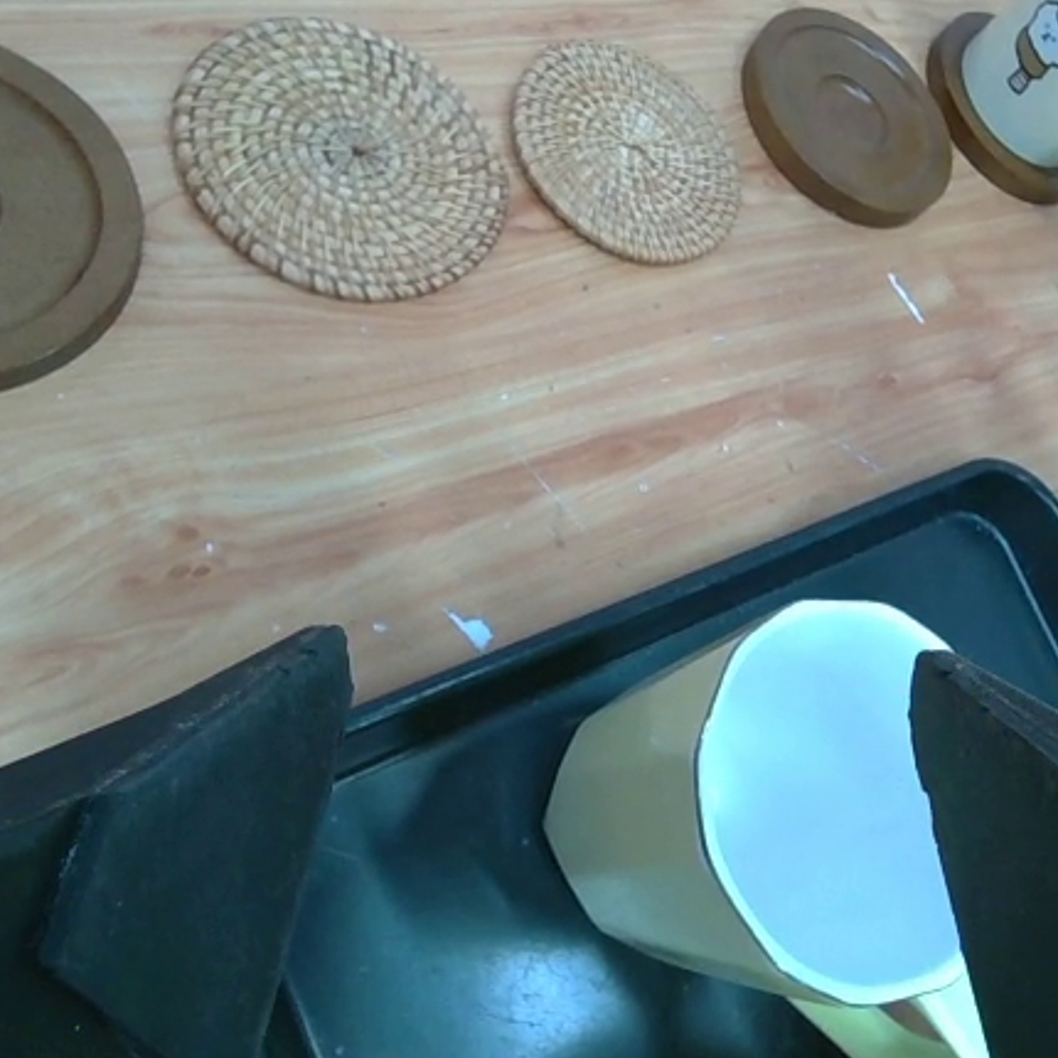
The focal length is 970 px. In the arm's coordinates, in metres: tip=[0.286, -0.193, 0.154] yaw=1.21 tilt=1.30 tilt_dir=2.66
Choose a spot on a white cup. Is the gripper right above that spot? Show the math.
White cup: at (739, 820)
Going straight down, the gripper lands at: (417, 780)
Gap right in the picture ≈ 0.039 m
Gap up in the picture ≈ -0.018 m
Picture right, in the arm's axes = (cos(yaw), sin(yaw)) = (cos(1.21), sin(1.21)) = (0.353, 0.936)
Picture up, in the arm's axes = (-sin(yaw), cos(yaw)) = (-0.936, 0.353)
Move = gap right * picture right + gap up * picture up = 0.039 * (0.353, 0.936) + (-0.018) * (-0.936, 0.353) = (0.031, 0.030) m
Goal = tip + move = (0.286, -0.193) + (0.031, 0.030) = (0.317, -0.163) m
Distance to move = sqrt(0.031^2 + 0.030^2) = 0.043 m
Lined up (within 0.02 m)? 0.043 >= 0.02, so no
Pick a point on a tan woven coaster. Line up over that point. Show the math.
Tan woven coaster: at (328, 151)
Going straight down, the gripper lands at: (417, 780)
Gap right in the picture ≈ -0.055 m
Gap up in the picture ≈ 0.194 m
Picture right, in the arm's axes = (cos(yaw), sin(yaw)) = (cos(1.21), sin(1.21)) = (0.353, 0.936)
Picture up, in the arm's axes = (-sin(yaw), cos(yaw)) = (-0.936, 0.353)
Move = gap right * picture right + gap up * picture up = -0.055 * (0.353, 0.936) + 0.194 * (-0.936, 0.353) = (-0.201, 0.017) m
Goal = tip + move = (0.286, -0.193) + (-0.201, 0.017) = (0.085, -0.176) m
Distance to move = sqrt((-0.201)^2 + 0.017^2) = 0.202 m
Already lined up (within 0.02 m)? 0.202 >= 0.02, so no
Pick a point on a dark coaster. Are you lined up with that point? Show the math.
Dark coaster: at (847, 119)
Going straight down, the gripper lands at: (417, 780)
Gap right in the picture ≈ 0.156 m
Gap up in the picture ≈ 0.304 m
Picture right, in the arm's axes = (cos(yaw), sin(yaw)) = (cos(1.21), sin(1.21)) = (0.353, 0.936)
Picture up, in the arm's axes = (-sin(yaw), cos(yaw)) = (-0.936, 0.353)
Move = gap right * picture right + gap up * picture up = 0.156 * (0.353, 0.936) + 0.304 * (-0.936, 0.353) = (-0.229, 0.253) m
Goal = tip + move = (0.286, -0.193) + (-0.229, 0.253) = (0.057, 0.060) m
Distance to move = sqrt((-0.229)^2 + 0.253^2) = 0.341 m
Lined up (within 0.02 m)? 0.341 >= 0.02, so no
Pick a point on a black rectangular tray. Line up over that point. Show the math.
Black rectangular tray: at (453, 987)
Going straight down, the gripper lands at: (417, 780)
Gap right in the picture ≈ 0.016 m
Gap up in the picture ≈ -0.053 m
Picture right, in the arm's axes = (cos(yaw), sin(yaw)) = (cos(1.21), sin(1.21)) = (0.353, 0.936)
Picture up, in the arm's axes = (-sin(yaw), cos(yaw)) = (-0.936, 0.353)
Move = gap right * picture right + gap up * picture up = 0.016 * (0.353, 0.936) + (-0.053) * (-0.936, 0.353) = (0.055, -0.004) m
Goal = tip + move = (0.286, -0.193) + (0.055, -0.004) = (0.341, -0.197) m
Distance to move = sqrt(0.055^2 + (-0.004)^2) = 0.055 m
Already lined up (within 0.02 m)? 0.055 >= 0.02, so no
